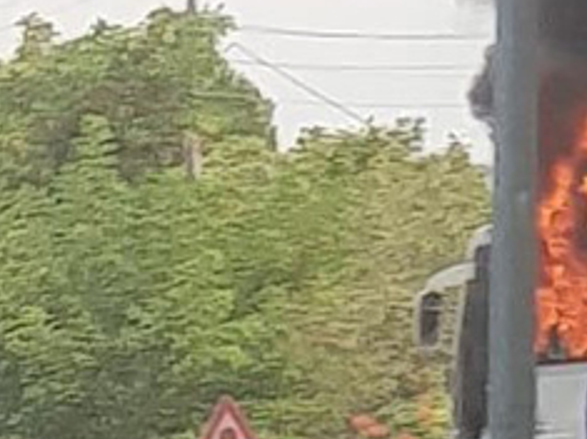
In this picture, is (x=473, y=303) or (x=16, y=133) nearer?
(x=473, y=303)

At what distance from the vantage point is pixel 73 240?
107 feet

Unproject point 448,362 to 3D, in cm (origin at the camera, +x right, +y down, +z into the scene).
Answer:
(128, 119, 2651)

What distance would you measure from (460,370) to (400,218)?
1303cm

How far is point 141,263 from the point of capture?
32.8m

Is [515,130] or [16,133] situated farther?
[16,133]

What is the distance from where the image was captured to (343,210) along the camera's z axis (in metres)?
37.3

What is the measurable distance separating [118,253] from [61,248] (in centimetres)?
60

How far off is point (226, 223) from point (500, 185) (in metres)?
18.6

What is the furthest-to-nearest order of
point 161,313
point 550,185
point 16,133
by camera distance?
1. point 16,133
2. point 161,313
3. point 550,185

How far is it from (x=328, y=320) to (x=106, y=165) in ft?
9.66

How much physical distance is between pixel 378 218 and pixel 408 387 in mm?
4399

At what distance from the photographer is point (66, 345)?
3187 cm

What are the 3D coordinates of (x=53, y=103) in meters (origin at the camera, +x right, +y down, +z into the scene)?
(-3.73, -1.81, 50.62)

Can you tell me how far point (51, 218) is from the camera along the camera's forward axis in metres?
33.7

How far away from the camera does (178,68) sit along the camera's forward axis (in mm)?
50977

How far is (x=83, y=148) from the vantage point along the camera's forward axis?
3583 centimetres

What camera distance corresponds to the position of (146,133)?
50133 millimetres

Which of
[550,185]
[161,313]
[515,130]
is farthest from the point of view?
[161,313]

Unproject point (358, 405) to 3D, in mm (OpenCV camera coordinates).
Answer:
(679, 1953, 33737)

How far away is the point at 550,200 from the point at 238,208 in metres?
13.4

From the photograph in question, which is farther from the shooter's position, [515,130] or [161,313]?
[161,313]

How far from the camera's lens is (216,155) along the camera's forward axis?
4295 centimetres
